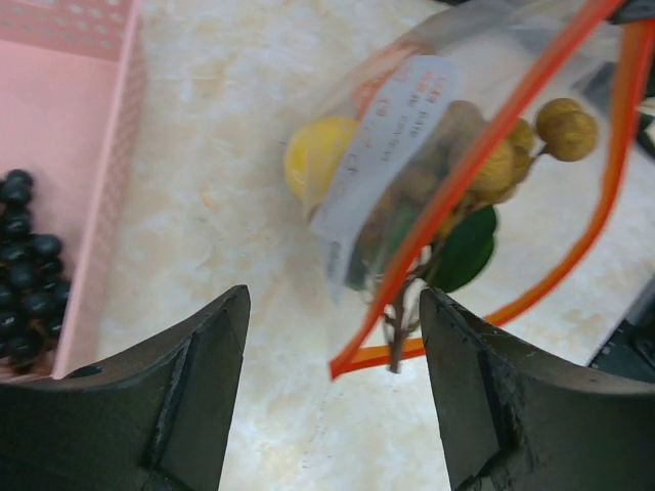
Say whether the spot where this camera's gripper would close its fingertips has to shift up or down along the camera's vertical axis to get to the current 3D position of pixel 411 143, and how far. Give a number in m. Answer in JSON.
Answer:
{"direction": "up", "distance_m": 0.067}

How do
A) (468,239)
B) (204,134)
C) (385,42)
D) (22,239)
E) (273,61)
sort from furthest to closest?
(385,42) → (273,61) → (204,134) → (22,239) → (468,239)

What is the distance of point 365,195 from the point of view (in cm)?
20.0

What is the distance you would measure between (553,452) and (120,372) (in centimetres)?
7.4

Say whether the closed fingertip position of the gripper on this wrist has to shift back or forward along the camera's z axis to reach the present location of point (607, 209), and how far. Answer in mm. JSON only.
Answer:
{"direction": "forward", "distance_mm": 32}

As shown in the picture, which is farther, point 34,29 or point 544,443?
point 34,29

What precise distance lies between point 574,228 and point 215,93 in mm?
411

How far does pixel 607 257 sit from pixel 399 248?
0.391m

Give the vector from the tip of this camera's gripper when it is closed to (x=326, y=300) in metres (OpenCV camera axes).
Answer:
(-0.006, 0.028, 0.201)

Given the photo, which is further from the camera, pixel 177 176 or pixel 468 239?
pixel 177 176

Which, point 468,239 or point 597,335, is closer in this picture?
point 468,239

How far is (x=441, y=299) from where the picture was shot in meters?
0.128

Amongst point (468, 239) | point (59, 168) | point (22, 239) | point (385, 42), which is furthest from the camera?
point (385, 42)

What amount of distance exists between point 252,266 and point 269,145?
0.118 m

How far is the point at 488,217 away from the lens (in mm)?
193

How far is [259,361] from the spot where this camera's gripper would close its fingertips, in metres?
0.198

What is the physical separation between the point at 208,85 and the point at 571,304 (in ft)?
1.410

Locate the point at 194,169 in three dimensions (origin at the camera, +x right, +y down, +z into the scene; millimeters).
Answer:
(-121, -68, 351)

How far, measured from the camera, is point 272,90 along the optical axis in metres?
0.393

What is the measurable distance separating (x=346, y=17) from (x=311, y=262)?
0.286 meters

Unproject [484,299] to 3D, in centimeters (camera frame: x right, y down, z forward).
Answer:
(15.0, 5.2, 39.3)

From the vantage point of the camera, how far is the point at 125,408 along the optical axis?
0.063 m

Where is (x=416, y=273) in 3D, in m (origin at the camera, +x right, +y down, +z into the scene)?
(0.040, 0.013, 0.192)

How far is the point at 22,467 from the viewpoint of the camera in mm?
47

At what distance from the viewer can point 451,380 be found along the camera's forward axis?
0.107 m

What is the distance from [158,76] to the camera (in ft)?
1.200

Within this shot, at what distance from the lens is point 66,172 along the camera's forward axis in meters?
0.318
